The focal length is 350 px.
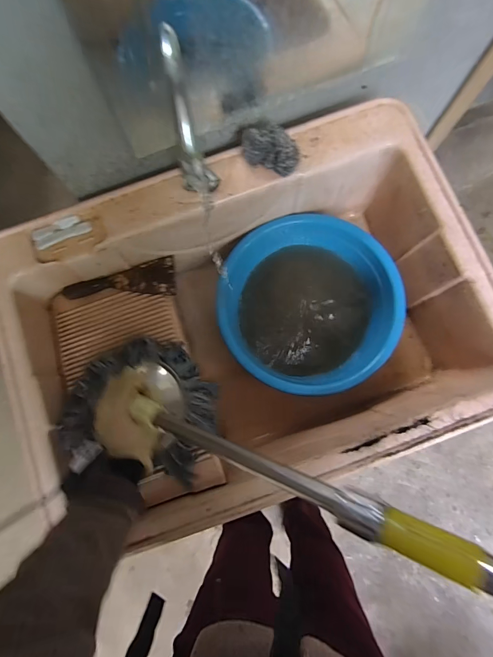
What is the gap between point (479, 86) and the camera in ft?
2.62

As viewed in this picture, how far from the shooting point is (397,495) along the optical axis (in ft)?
4.13

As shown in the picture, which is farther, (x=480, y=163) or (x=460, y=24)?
(x=480, y=163)

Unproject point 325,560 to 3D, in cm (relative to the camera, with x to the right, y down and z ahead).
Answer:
(18.3, 53.9, 83.0)

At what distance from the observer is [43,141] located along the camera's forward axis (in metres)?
0.50

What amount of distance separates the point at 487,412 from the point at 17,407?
0.71 meters

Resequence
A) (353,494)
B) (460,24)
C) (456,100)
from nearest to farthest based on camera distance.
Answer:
(353,494) < (460,24) < (456,100)

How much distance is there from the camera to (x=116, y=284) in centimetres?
66.8

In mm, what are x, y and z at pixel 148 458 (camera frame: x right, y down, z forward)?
(-143, 189, 510)

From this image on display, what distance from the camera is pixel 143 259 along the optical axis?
0.66 metres

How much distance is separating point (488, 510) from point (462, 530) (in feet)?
0.40

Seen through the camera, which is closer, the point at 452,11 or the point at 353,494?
the point at 353,494

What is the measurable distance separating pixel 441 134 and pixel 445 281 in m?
0.51

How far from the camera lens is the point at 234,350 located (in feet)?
2.18

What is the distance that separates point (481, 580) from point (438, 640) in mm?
1349

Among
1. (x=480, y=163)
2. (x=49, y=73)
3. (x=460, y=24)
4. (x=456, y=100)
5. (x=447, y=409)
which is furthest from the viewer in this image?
(x=480, y=163)

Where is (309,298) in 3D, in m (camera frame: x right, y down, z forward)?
(0.129, -0.063, 0.738)

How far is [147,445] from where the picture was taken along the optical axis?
0.51m

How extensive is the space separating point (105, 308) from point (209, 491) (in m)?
0.38

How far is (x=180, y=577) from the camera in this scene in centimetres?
118.9

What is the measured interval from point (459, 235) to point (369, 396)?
348mm

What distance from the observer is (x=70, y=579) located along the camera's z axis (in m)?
0.34
